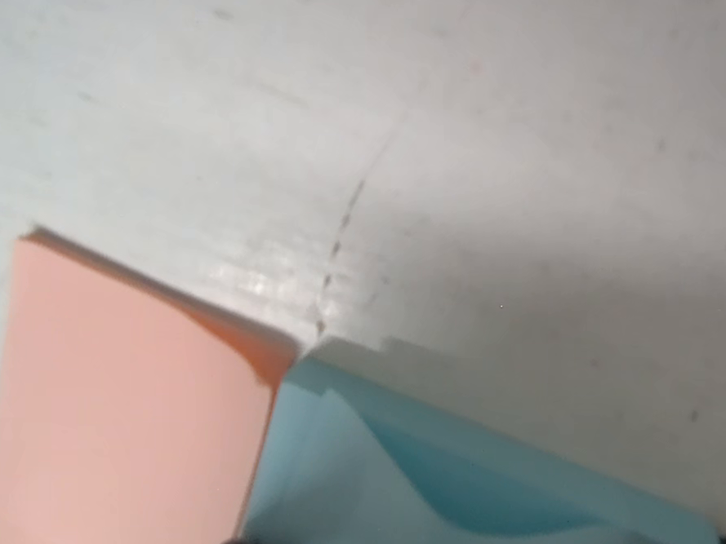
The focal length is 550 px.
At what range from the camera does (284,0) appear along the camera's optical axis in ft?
0.270

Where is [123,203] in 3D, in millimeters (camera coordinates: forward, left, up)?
(98, 37, 11)

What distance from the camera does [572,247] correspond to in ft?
0.261

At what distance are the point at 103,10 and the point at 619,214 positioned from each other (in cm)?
8.2

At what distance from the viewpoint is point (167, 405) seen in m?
0.107

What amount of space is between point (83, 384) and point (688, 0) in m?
0.114

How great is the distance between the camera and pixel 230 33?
0.281 ft

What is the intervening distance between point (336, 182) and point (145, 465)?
63 mm

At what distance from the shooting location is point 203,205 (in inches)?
3.72

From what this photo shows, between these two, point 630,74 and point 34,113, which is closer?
point 630,74

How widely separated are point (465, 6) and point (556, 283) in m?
0.040

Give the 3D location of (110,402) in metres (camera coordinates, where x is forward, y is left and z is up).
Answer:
(0.110, 0.043, -0.021)

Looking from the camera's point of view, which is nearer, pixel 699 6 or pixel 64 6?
pixel 699 6

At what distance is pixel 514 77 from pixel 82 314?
0.081 metres

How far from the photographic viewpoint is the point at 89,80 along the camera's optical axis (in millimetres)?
94

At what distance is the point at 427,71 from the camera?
79 mm

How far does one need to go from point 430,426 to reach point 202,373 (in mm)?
41

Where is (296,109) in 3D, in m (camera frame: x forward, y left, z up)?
(0.086, 0.009, 0.023)

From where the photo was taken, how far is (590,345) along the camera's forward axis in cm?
8.3

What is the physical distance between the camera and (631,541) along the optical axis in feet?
0.251
